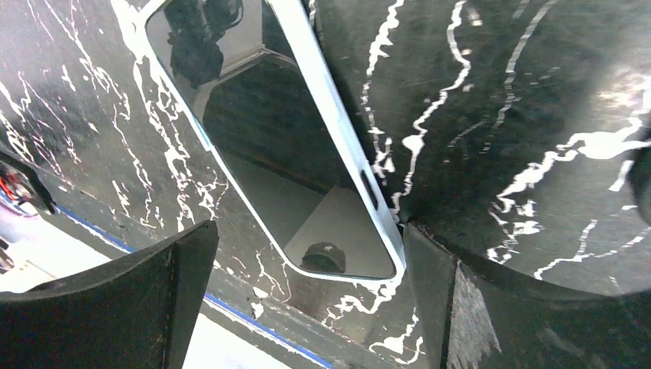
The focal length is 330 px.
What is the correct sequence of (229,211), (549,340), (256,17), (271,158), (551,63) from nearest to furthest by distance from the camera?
(549,340), (551,63), (256,17), (271,158), (229,211)

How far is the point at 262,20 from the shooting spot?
116 mm

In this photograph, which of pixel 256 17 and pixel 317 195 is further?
pixel 317 195

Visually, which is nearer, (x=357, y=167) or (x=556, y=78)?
(x=556, y=78)

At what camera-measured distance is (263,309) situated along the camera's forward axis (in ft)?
0.945

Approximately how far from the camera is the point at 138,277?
8.7cm

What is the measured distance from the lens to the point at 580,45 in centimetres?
8.6

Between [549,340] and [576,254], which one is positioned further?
[576,254]

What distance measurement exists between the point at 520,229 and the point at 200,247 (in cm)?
12.3

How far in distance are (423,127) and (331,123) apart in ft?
0.112

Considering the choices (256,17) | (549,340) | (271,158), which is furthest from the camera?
(271,158)

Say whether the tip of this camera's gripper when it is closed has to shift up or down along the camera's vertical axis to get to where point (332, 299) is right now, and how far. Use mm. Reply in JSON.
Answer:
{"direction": "down", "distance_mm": 56}

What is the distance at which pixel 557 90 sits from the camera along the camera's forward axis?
9.4 cm

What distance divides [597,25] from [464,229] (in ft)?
0.266

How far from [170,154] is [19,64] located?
0.411ft

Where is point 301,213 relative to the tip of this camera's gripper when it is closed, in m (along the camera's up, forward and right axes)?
(0.004, 0.024, -0.005)

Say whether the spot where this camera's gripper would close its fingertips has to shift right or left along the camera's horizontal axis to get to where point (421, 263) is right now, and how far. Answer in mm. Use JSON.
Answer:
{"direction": "right", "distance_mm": 43}

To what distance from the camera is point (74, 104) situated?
0.718 feet

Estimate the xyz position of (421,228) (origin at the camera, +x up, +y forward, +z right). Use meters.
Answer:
(-0.016, 0.129, 0.037)

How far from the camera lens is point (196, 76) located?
148mm

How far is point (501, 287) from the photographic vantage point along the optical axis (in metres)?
0.072

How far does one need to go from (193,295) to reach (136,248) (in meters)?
0.262

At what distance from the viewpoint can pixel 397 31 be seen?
10.4 cm

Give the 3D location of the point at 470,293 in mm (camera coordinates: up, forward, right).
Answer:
(-26, 82, 36)

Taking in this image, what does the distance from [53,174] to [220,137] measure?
0.259 meters

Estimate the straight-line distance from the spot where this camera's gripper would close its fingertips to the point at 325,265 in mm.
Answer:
52

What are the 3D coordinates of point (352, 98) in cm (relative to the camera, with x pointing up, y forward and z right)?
(3.4, 12.5, 1.0)
